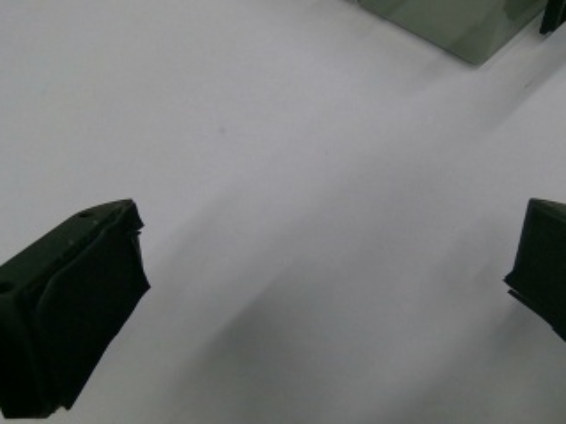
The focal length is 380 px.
- Please report the distance between the lens and the point at (480, 350). [inches] No need to be exact.
- approximately 4 inches
- The point at (137, 375) closer than 2 inches to the lens?
- no
- Give me the direct distance from the point at (400, 294) to the point at (137, 375). [inches] No need to be exact.
- approximately 3 inches
- How far into the scene is the point at (400, 294), counting from the camera (inches)? No need to be exact.
- approximately 4 inches
